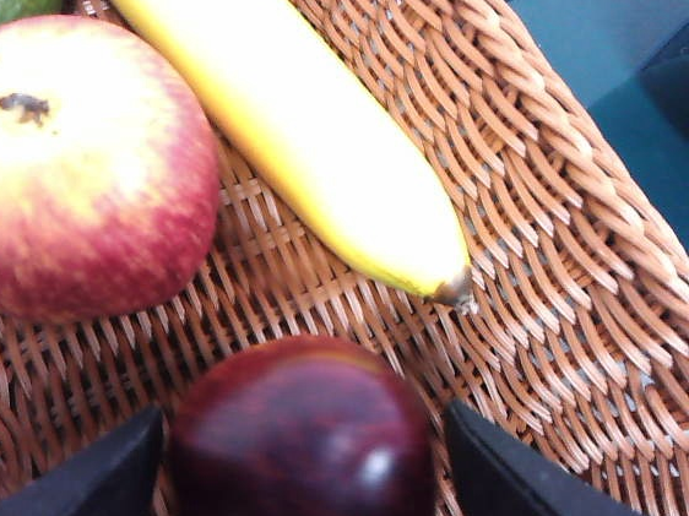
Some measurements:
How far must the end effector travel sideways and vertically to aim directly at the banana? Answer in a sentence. To line the gripper up with the banana, it should move 0.0 in to the left and 2.1 in up.
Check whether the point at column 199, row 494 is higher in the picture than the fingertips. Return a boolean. False.
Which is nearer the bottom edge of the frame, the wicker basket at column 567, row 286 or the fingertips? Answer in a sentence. The fingertips are closer to the bottom edge than the wicker basket at column 567, row 286.
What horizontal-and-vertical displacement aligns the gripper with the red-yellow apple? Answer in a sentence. The gripper is lined up with the red-yellow apple once it moves 2.0 in to the left and 2.2 in up.
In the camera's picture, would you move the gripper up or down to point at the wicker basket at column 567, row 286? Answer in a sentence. From the wrist cam's viewpoint, getting the tool on the wicker basket means going up.
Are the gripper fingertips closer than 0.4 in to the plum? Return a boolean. false
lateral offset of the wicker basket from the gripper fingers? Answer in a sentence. Taken left-right from the claw, the wicker basket is located 2.5 in to the right.
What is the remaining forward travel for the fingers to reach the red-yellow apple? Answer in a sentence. The fingertips would draw even with the red-yellow apple after a forward move of 0.3 in.
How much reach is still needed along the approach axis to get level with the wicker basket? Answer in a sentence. The forward offset of the wicker basket from the gripper's fingertips along the gripper's pointing direction is 1.1 in.
